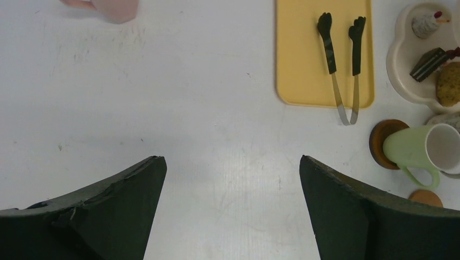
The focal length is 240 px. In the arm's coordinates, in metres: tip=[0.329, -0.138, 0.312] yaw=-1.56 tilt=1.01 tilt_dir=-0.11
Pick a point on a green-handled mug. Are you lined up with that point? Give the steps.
Green-handled mug: at (422, 147)
Spot straight below the gripper: (202, 162)
Gap right in the image ~ 0.365 m
Gap up in the image ~ 0.027 m
Image right, in the arm's axes = (cos(yaw), sin(yaw)) = (cos(-1.56), sin(-1.56)) = (0.011, -1.000)
Image up, in the arm's axes = (-sin(yaw), cos(yaw)) = (1.000, 0.011)
Move = gap right * image right + gap up * image up = 0.365 * (0.011, -1.000) + 0.027 * (1.000, 0.011) = (0.031, -0.365) m
Target = tip + move = (0.329, -0.138) + (0.031, -0.365) = (0.360, -0.503) m
Length of the move = sqrt(0.031**2 + (-0.365)**2) = 0.366 m
Lined up (within 0.02 m)? 0.366 >= 0.02, so no
